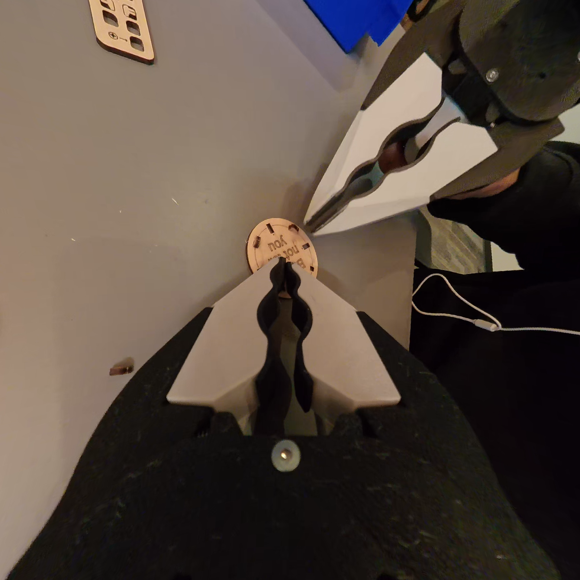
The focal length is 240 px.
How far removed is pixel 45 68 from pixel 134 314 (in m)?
0.114

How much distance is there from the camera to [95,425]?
0.092 metres

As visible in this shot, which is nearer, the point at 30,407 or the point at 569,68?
the point at 30,407

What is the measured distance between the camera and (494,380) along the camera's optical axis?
0.169 meters

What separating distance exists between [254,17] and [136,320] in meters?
0.242

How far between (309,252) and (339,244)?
1.48 inches

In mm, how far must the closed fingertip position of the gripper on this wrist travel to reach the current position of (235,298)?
57

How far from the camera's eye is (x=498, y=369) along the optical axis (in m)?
0.172

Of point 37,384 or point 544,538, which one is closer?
point 37,384

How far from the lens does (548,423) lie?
14.3cm

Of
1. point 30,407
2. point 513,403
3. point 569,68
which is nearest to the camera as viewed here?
point 30,407

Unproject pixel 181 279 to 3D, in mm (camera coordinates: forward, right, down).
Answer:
(120, -54, -5)

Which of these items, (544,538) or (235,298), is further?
(544,538)

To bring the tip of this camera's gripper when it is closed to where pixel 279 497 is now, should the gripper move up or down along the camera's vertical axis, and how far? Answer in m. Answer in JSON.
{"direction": "down", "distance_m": 0.052}

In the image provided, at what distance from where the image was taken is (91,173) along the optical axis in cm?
10.8

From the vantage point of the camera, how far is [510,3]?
11.6cm

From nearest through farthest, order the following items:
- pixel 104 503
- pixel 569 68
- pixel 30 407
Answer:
pixel 104 503
pixel 30 407
pixel 569 68

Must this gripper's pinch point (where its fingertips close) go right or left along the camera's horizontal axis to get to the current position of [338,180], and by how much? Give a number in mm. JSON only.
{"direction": "right", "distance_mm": 26}

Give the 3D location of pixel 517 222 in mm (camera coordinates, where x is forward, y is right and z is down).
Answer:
(251, 234, -69)

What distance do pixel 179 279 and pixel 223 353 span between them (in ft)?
0.194

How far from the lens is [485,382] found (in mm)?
171

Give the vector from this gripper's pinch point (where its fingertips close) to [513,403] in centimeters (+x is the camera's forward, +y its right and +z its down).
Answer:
(0.4, 14.4, 8.7)

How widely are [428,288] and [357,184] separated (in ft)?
0.464

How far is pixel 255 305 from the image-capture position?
9.7 cm

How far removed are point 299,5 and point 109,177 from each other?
26.0 cm

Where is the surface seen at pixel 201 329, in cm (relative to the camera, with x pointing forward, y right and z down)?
(8.7, -3.2, 1.4)

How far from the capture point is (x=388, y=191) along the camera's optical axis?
13.0 cm
